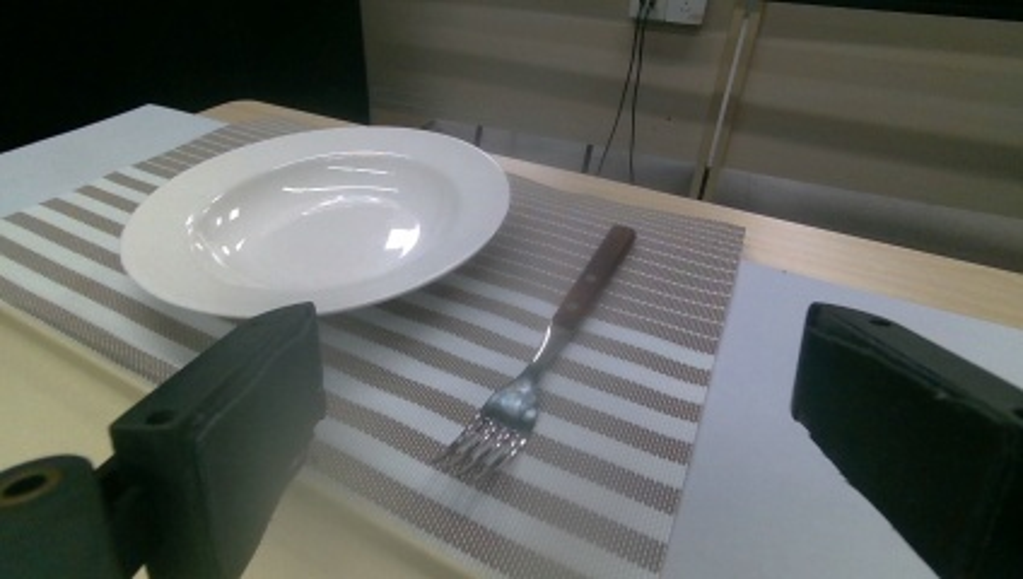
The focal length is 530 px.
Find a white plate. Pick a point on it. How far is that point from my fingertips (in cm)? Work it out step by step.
Where the fingertips would meet: pixel (552, 319), depth ~ 11.2 cm
White plate: pixel (314, 218), depth ~ 34.0 cm
Ahead = object depth - fingertip depth = 34.0 - 11.2 = 22.8 cm
Right of the fingertips ~ -13.6 cm
Down from the fingertips ~ -5.2 cm
Distance = sqrt(ahead**2 + right**2 + down**2) = sqrt(22.8**2 + (-13.6)**2 + (-5.2)**2) = 27.1 cm
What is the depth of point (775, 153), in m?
1.31
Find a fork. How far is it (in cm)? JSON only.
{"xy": [544, 346], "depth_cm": 25.7}
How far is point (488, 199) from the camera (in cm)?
30.6
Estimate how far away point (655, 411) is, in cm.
22.7
